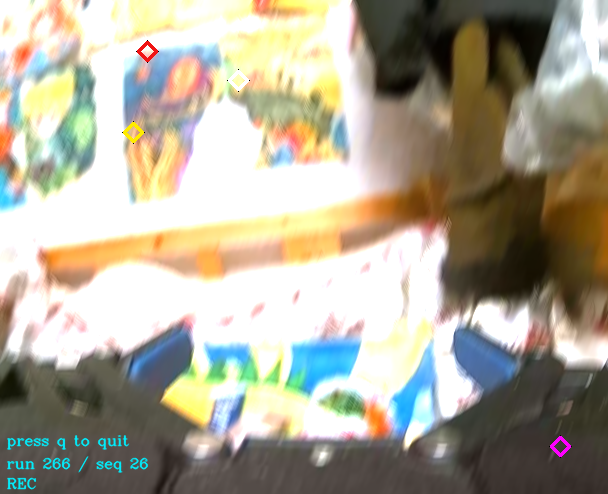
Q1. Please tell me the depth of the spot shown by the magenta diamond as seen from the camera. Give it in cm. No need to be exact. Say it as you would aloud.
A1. five centimetres

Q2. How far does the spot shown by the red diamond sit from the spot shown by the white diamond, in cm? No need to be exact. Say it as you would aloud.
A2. twenty-five centimetres

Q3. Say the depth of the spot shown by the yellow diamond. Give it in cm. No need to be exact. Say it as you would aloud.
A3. eighty-seven centimetres

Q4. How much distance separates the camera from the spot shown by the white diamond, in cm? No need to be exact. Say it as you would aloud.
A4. eighty-six centimetres

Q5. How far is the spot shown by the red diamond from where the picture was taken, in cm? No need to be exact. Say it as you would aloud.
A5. eighty-four centimetres

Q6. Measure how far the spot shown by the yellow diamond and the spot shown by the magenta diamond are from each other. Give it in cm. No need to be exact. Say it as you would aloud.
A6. ninety-eight centimetres

